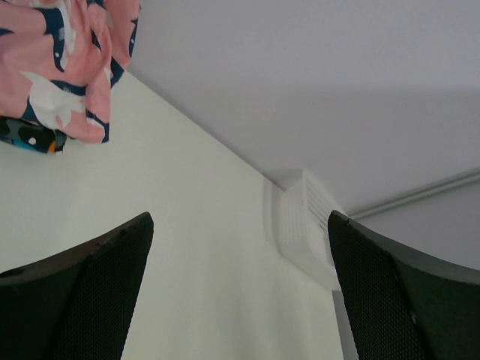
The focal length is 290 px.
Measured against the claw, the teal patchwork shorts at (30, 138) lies left.
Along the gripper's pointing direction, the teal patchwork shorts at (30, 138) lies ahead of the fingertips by 0.176 meters.
